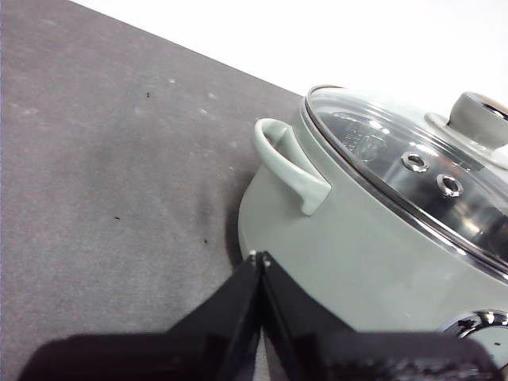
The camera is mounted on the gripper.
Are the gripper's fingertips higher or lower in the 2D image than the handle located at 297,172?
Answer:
lower
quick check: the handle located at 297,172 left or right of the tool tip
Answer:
right
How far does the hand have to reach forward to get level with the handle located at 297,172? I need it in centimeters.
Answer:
about 9.3 cm
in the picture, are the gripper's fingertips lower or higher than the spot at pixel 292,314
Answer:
higher
